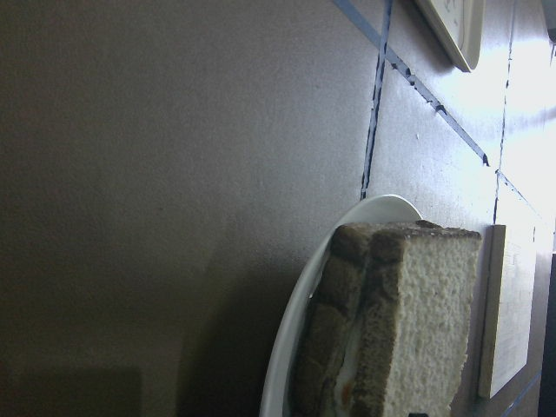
Straight-line distance, the surface at (440, 228) to the surface at (446, 95): 22.5 centimeters.
Taking depth into account, the surface at (49, 155) and the surface at (48, 228) are 2.2 centimeters apart.
From the lens, the surface at (470, 228) is about 48.7 centimeters away.
Relative to the camera, the surface at (36, 386) sits at a depth of 12.3 centimeters.
From where the picture was taken, the surface at (446, 95) is about 39.4 centimeters away.
In terms of distance to the camera, between the surface at (172, 57) and the surface at (440, 228) the larger belongs to the surface at (440, 228).
From the surface at (36, 386) to the surface at (172, 57) it is 12.0 centimeters.
